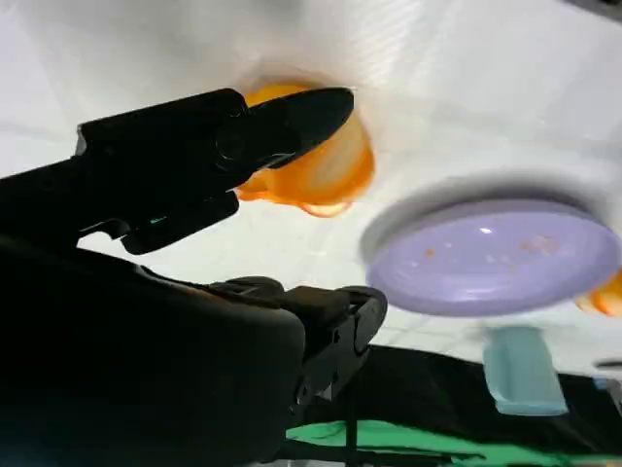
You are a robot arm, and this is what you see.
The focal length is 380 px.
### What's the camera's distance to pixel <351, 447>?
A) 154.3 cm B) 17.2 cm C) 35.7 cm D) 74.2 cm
D) 74.2 cm

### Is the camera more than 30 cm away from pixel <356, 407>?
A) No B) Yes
B) Yes

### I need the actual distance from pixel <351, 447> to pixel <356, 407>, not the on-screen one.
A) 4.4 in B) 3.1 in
B) 3.1 in

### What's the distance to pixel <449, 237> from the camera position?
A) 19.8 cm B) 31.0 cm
B) 31.0 cm

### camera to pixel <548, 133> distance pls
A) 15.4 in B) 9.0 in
B) 9.0 in

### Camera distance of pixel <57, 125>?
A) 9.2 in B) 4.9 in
A) 9.2 in

